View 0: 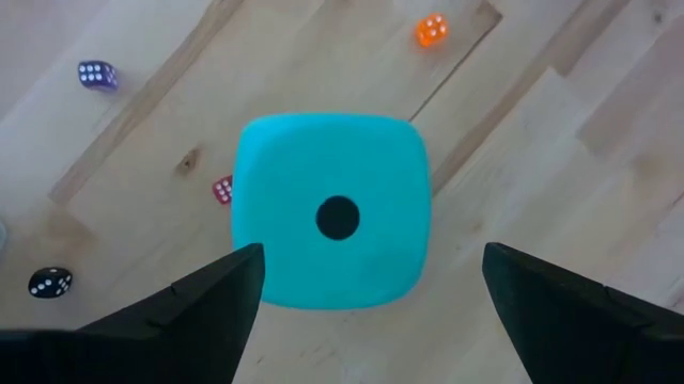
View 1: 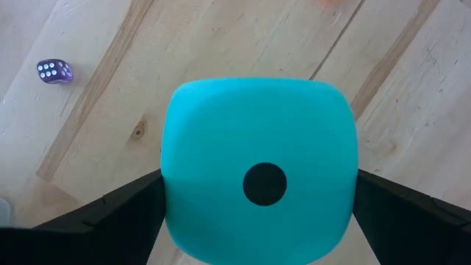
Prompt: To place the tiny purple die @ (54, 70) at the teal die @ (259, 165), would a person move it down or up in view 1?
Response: Down

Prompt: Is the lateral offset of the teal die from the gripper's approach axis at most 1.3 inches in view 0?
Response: Yes

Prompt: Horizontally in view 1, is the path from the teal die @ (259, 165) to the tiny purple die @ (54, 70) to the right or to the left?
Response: Left

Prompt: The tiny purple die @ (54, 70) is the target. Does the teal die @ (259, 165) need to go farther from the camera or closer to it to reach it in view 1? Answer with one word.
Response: Farther

